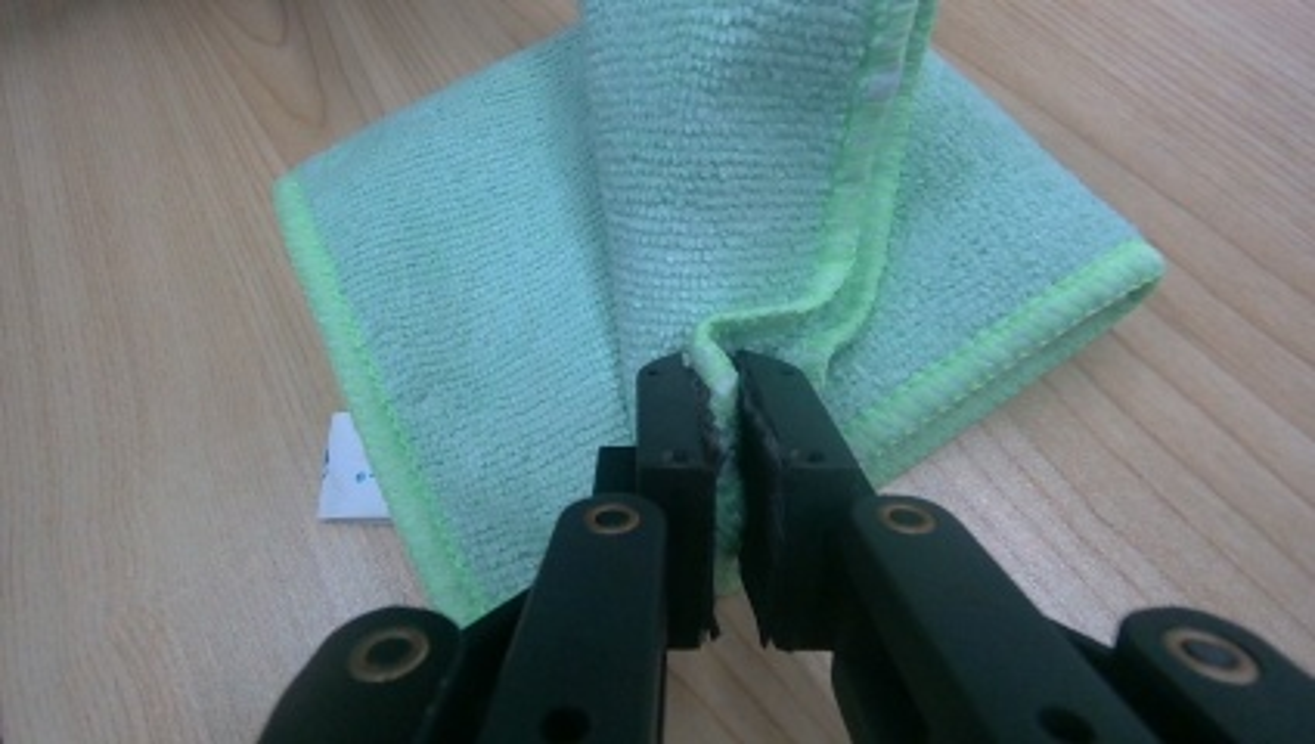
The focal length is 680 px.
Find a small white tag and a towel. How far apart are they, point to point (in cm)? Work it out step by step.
Small white tag: pixel (348, 488), depth ~ 12.5 cm
Towel: pixel (717, 178), depth ~ 9.5 cm
Gap in the image plane ~ 8.2 cm
Depth gap = 12.5 - 9.5 = 3.0 cm
Distance = sqrt(gap in the image plane**2 + depth gap**2) = sqrt(8.2**2 + 3.0**2) = 8.7 cm
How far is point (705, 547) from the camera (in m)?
0.08
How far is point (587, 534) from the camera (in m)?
0.07
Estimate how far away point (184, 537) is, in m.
0.13
